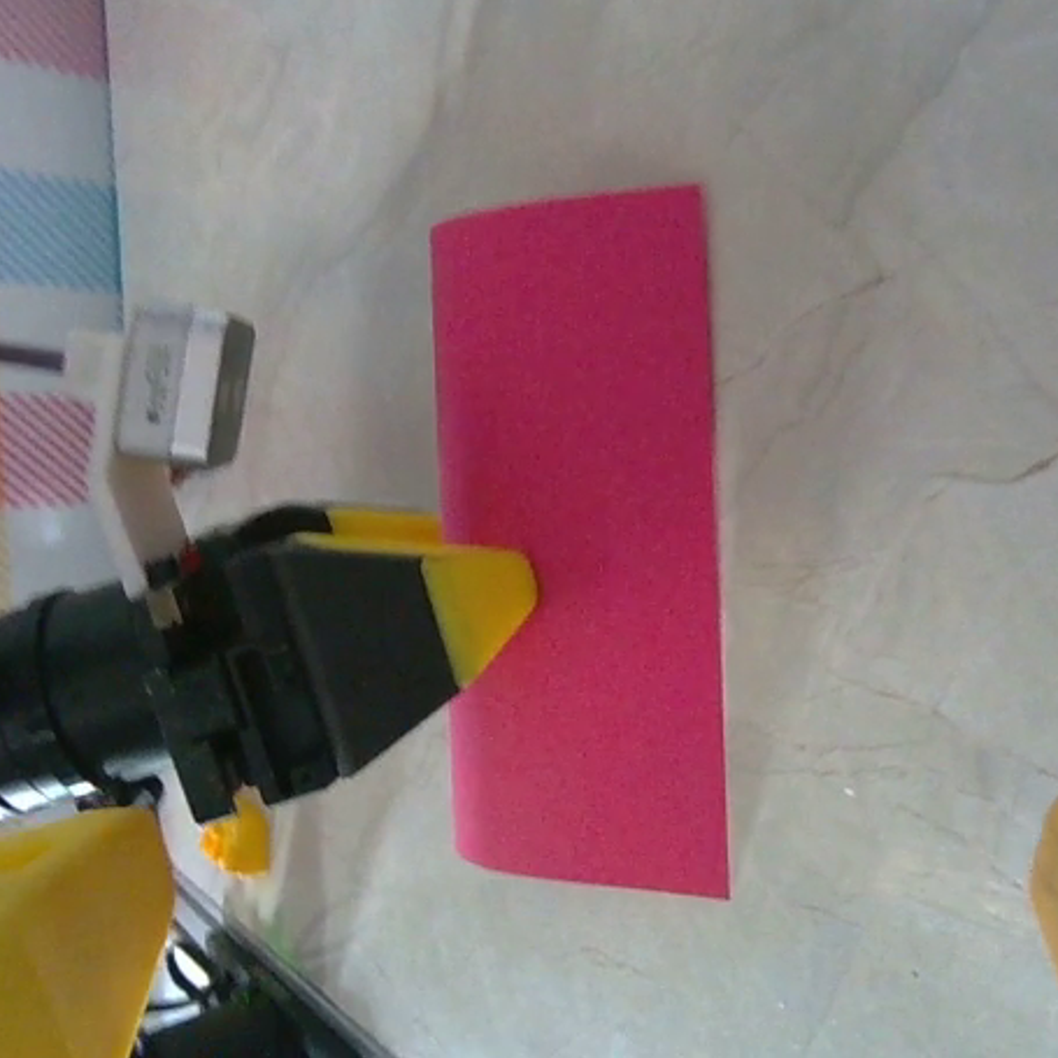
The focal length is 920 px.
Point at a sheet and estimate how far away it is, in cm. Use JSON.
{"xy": [584, 531], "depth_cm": 26.0}
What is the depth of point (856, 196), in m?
0.203
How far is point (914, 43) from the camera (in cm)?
19.1
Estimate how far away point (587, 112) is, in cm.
27.1
